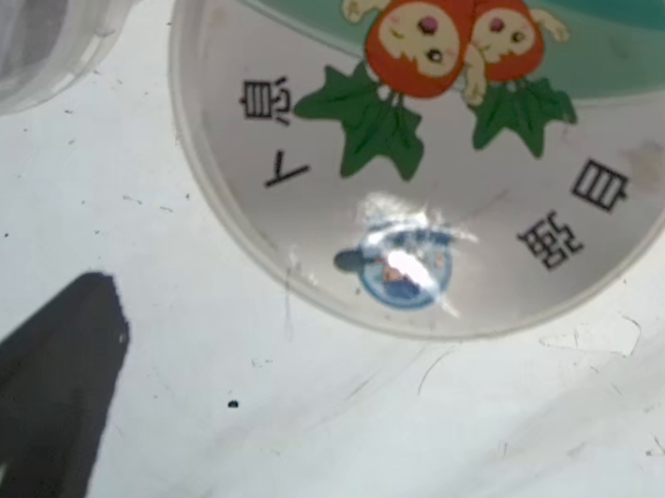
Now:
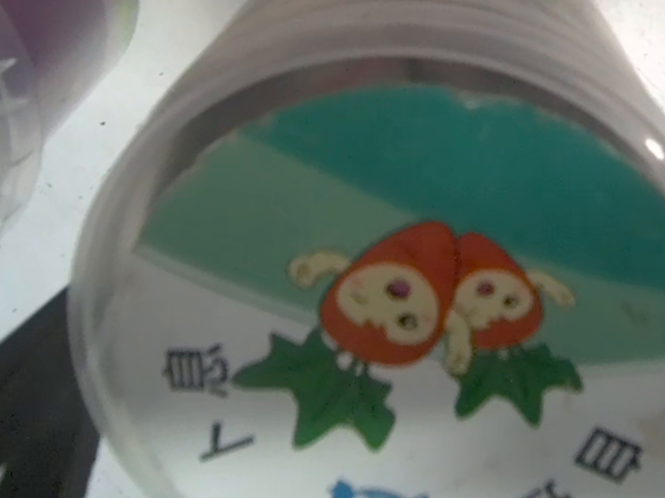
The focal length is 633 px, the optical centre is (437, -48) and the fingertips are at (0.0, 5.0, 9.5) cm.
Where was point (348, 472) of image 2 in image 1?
[385, 200]
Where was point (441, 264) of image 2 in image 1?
[462, 2]
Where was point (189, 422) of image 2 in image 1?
[258, 150]
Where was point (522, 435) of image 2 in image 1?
[527, 166]
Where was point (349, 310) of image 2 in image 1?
[388, 44]
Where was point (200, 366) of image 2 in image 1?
[269, 96]
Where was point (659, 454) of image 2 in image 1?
[642, 185]
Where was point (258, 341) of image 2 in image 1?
[316, 73]
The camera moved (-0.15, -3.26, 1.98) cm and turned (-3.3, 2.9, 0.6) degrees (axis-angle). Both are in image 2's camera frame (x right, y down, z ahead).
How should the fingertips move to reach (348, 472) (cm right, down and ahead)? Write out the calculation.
Match in image 1: (385, 200)
Lens distortion: small
With the camera's turn undone = (385, 200) rotated by (3.3, -2.9, -0.6) degrees = (356, 161)
Parallax in y = 161 − 472 = -311 px
Pixels from centre = 161 − (-48) = 209 px
Depth = (focal length × move down − pixels from centre × move ahead) / parallax = (633 × (-3.26) − 209 × 1.98) / (-311) = (-2063.58 − 413.82) / (-311) = -2477.4 / (-311) = 8.0 cm
Right of the camera ≈ -1.1 cm
Down from the camera ≈ 6.1 cm
Offset = (right, down, depth) − fingertips = (-1.1, 6.1, 8.0) − (0.0, 5.0, 9.5) = (-1.1, 1.1, -1.5) cm
Is that point where the fingertips would close? yes
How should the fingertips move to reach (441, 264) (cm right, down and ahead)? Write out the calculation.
Match in image 1: (462, 2)
Lens distortion: small
With the camera's turn undone = (462, 2) rotated by (3.3, -2.9, -0.6) degrees = (430, -35)
Parallax in y = -35 − 264 = -299 px
Pixels from centre = -35 − (-48) = 13 px
Depth = (focal length × move down − pixels from centre × move ahead) / parallax = (633 × (-3.26) − 13 × 1.98) / (-299) = (-2063.58 − 25.74) / (-299) = -2089.32 / (-299) = 7.0 cm
Right of the camera ≈ 0.0 cm
Down from the camera ≈ 3.2 cm
Offset = (right, down, depth) − fingertips = (0.0, 3.2, 7.0) − (0.0, 5.0, 9.5) = (0.0, -1.8, -2.5) cm
Is that point where the fingertips would close? no
